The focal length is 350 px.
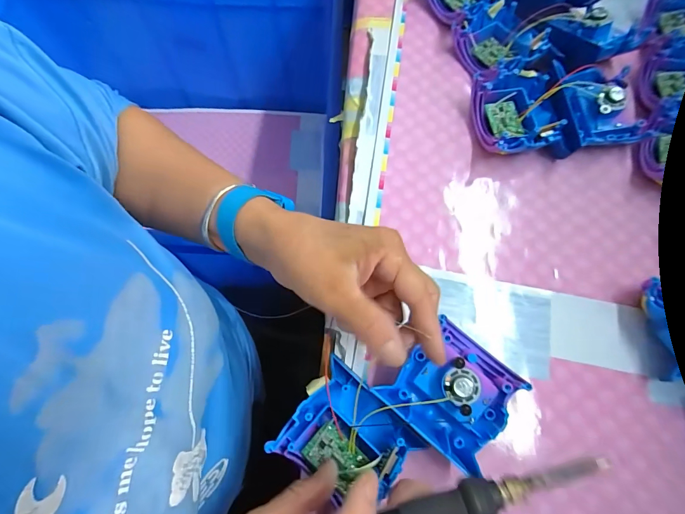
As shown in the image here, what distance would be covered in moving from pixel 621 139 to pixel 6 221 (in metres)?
0.468

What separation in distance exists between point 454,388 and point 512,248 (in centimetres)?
14.9

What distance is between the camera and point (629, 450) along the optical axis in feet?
0.915

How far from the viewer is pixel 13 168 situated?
6.46 inches

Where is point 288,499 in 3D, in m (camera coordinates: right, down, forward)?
(-0.035, 0.157, 0.229)

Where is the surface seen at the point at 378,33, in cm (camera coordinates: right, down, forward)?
(4.2, -25.5, 40.3)

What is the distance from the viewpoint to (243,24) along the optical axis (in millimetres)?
652

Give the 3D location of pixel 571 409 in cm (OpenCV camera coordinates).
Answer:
(18.6, 12.4, 28.8)

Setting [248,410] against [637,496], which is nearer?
[637,496]

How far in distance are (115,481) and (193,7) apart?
0.724 meters

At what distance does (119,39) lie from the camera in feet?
2.287

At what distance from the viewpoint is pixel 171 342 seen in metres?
0.223

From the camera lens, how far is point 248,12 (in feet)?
2.066

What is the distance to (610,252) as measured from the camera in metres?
0.329

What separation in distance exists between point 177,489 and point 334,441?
4.19 inches

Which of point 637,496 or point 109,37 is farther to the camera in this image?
point 109,37

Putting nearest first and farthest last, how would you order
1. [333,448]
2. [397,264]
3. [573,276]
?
[397,264], [333,448], [573,276]

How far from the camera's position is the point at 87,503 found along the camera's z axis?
0.589 feet

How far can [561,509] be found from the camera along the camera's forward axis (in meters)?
0.266

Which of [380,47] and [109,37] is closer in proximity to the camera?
[380,47]

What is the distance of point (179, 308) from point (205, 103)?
2.516 feet

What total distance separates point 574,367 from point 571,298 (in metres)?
0.059

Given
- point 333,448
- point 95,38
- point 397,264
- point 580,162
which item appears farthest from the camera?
point 95,38
